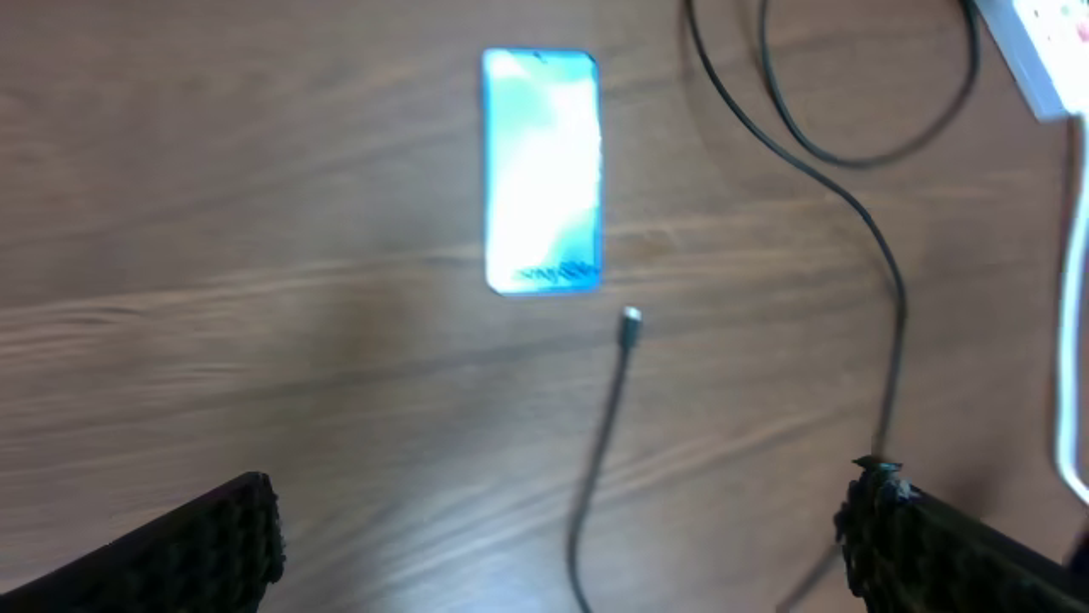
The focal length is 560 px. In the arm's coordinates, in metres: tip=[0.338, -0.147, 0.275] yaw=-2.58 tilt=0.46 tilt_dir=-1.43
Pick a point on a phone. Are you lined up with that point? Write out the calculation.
Phone: pixel (541, 96)
Where the gripper would land: (460, 338)
Error right in the picture ≈ 0.050 m
Error up in the picture ≈ 0.161 m
Picture right, in the arm's axes = (cos(yaw), sin(yaw)) = (cos(-2.58), sin(-2.58)) = (-0.846, -0.533)
Picture up, in the arm's axes = (-sin(yaw), cos(yaw)) = (0.533, -0.846)
Move = error right · picture right + error up · picture up = 0.050 · (-0.846, -0.533) + 0.161 · (0.533, -0.846) = (0.044, -0.163) m
New position = tip + move = (0.338, -0.147) + (0.044, -0.163) = (0.382, -0.310) m
Distance to move = √(0.044² + (-0.163)²) = 0.169 m
Lined up (within 0.02 m)? 0.169 ≥ 0.02, so no
